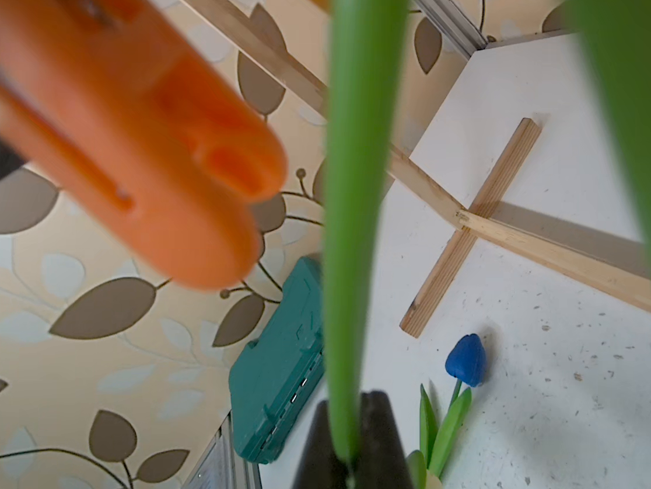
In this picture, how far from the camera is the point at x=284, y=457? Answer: 58 centimeters
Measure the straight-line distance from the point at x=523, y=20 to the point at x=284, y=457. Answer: 67 centimeters
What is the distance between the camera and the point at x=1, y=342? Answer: 62 centimeters
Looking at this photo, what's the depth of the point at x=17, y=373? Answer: 65 centimeters
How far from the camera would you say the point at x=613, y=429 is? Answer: 27 centimeters
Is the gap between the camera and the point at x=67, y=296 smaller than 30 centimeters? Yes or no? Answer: no
